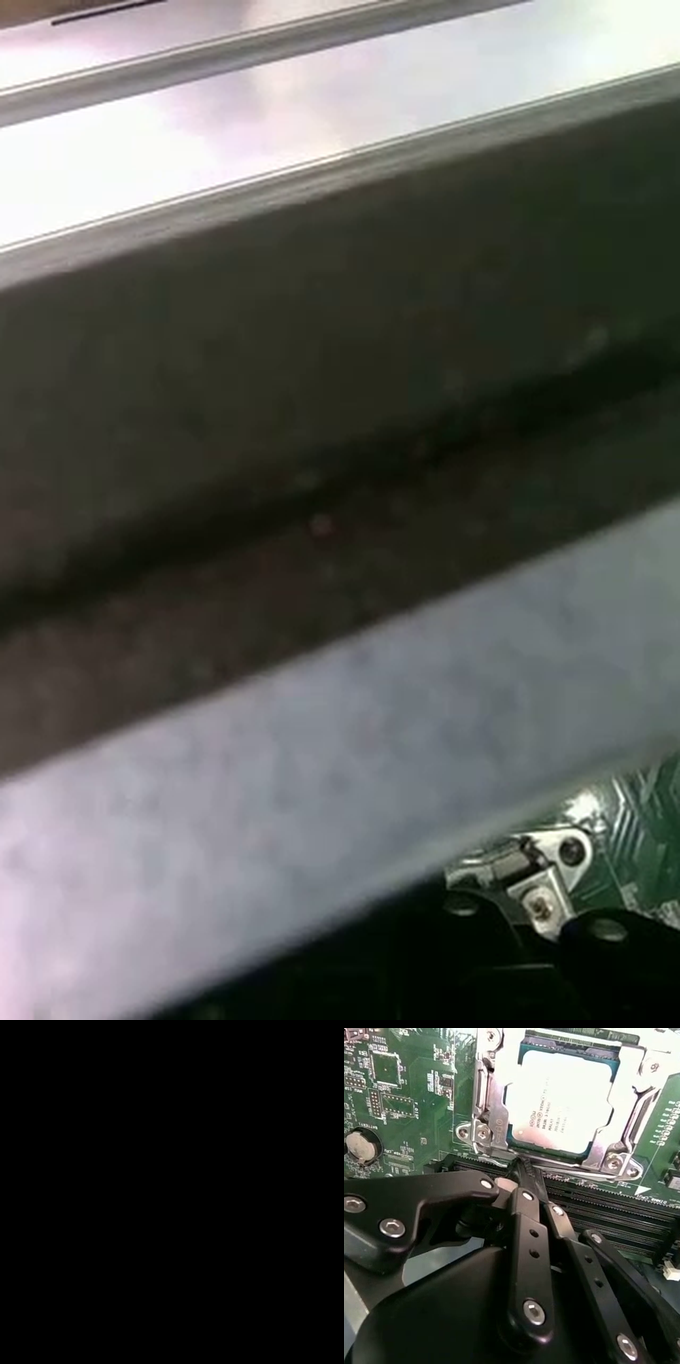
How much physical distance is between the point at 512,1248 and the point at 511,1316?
2.6cm

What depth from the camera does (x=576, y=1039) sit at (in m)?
0.115

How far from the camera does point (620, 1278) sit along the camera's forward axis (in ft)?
0.347

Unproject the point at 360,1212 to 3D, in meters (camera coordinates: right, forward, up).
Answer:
(-0.040, 0.072, -0.004)

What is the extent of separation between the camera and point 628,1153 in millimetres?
139

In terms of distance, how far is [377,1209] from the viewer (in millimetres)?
76

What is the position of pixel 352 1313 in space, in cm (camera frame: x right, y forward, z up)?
(-3.8, 6.5, -2.8)

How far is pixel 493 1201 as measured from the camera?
0.114 m

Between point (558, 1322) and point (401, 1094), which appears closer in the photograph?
point (558, 1322)

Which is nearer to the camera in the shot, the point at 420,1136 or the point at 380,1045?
the point at 380,1045

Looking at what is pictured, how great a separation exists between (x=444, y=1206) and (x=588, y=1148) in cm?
8.1

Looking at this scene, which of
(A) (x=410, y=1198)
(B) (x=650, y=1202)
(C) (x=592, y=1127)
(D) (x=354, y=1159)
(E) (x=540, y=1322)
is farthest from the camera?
(D) (x=354, y=1159)

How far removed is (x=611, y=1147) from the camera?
13.8cm

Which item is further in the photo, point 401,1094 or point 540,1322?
point 401,1094

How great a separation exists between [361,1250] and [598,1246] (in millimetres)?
88

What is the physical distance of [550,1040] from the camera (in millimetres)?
117

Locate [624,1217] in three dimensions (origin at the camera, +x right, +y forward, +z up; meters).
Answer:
(0.066, 0.164, -0.013)

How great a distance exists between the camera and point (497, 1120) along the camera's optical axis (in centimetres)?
14.1

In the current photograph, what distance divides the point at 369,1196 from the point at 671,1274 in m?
0.161

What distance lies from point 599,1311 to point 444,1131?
0.125m

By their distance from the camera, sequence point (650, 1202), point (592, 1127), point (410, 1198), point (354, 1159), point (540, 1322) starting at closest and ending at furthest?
point (540, 1322) < point (410, 1198) < point (592, 1127) < point (650, 1202) < point (354, 1159)

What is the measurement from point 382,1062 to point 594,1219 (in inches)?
5.84

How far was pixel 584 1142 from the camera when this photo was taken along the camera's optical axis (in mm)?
138
